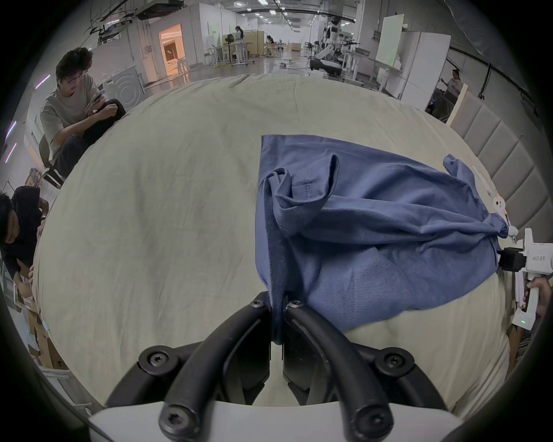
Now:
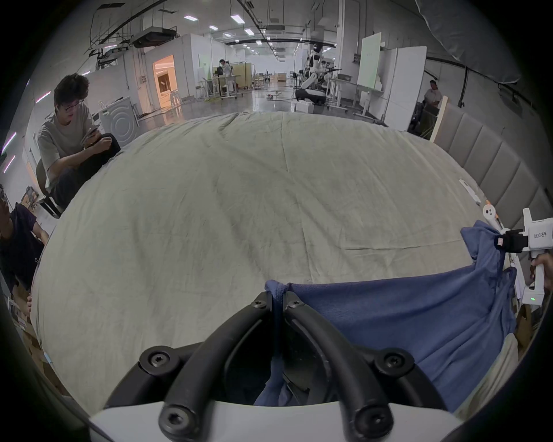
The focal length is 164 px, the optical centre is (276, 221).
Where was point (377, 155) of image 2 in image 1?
[392, 122]
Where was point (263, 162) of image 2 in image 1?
[275, 113]
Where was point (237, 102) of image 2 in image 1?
[248, 69]
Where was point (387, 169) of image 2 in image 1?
[402, 136]
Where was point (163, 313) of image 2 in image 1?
[157, 254]
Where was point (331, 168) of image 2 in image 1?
[345, 125]
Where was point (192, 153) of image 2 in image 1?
[201, 107]
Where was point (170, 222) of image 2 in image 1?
[174, 164]
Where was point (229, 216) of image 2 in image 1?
[237, 157]
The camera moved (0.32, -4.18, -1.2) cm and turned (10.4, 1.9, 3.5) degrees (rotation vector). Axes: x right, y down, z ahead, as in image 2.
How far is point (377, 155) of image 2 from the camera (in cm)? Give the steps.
Same point in image 1: (392, 122)
Lens distortion: too large to triangulate
Estimated depth ~ 43.5 cm
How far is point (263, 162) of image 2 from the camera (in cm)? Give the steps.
Same point in image 1: (275, 113)
Lens distortion: too large to triangulate
Estimated depth ~ 36.3 cm
